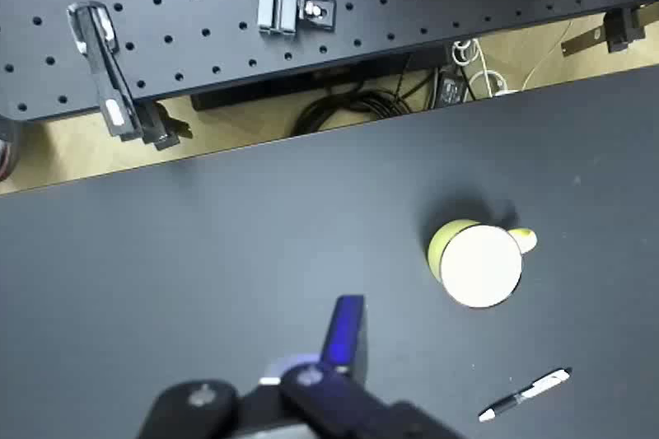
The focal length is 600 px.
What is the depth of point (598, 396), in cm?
82.2
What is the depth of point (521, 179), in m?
0.75
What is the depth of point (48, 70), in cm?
48.5
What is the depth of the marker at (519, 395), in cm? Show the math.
Real size ≈ 14.0 cm
Opposite edges: (478, 418), (571, 369)
Size in the image = √((571 − 478)² + (418 − 369)²) = 105 px
Depth = focal length × real size / size in the image = 600 × 14.0 / 105 = 80.0 cm
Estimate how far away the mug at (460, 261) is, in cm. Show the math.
Real size ≈ 10.7 cm
Opposite edges: (428, 256), (521, 271)
Size in the image = √((521 − 428)² + (271 − 256)²) = 94 px
Depth = focal length × real size / size in the image = 600 × 10.7 / 94 = 68.3 cm
